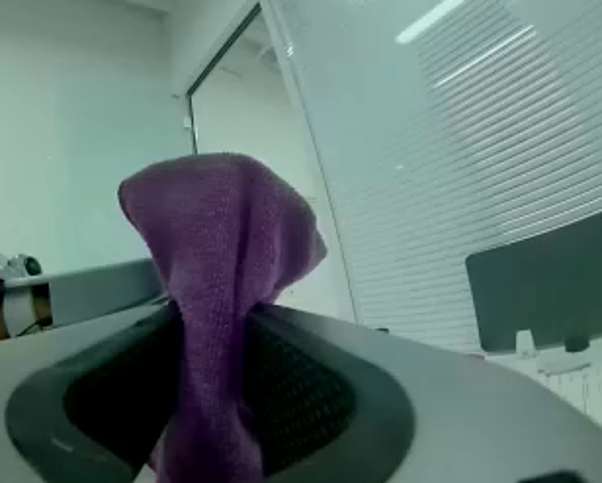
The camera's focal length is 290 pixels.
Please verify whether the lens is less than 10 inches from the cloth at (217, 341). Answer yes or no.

yes

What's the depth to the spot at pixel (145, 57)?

66.1 inches

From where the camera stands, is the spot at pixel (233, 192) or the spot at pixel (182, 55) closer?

the spot at pixel (233, 192)

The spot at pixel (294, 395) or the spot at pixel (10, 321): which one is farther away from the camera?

the spot at pixel (10, 321)

